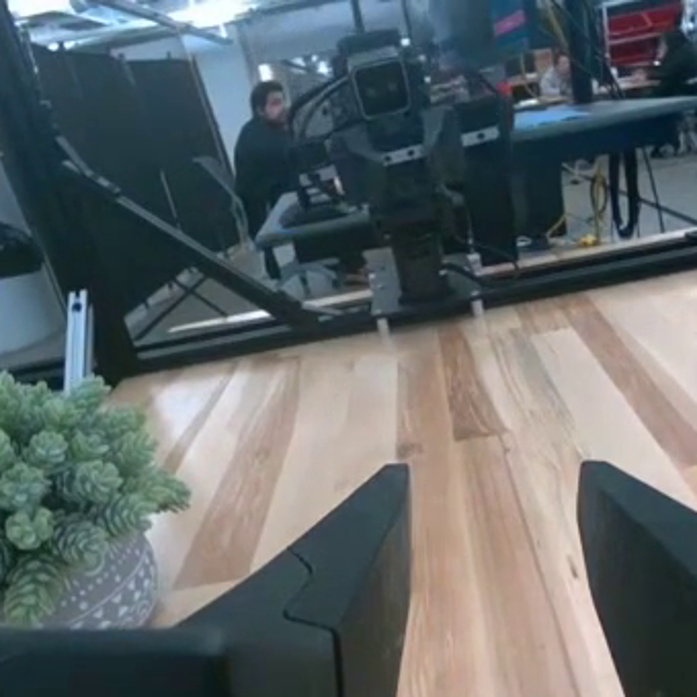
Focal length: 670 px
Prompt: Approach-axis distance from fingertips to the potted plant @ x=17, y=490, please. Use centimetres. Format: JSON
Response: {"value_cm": 15.2}

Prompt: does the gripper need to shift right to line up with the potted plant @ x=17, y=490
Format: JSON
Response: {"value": false}

